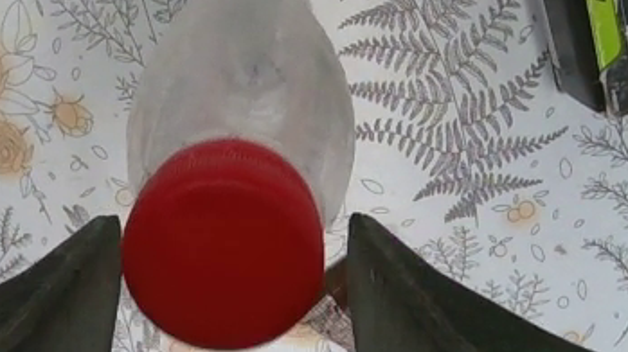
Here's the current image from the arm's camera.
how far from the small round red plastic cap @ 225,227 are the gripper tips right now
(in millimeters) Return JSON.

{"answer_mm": 30}

